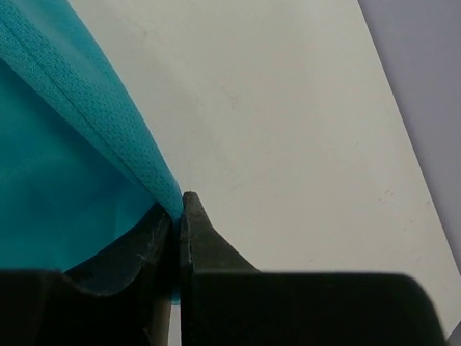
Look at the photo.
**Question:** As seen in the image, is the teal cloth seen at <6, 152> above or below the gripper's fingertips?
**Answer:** The teal cloth seen at <6, 152> appears above the gripper's fingertips in the image.

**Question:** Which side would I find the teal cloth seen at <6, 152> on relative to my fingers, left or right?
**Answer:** Left, judging by the image.

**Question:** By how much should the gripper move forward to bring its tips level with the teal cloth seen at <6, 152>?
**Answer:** 3.0 centimeters from the fingertips.

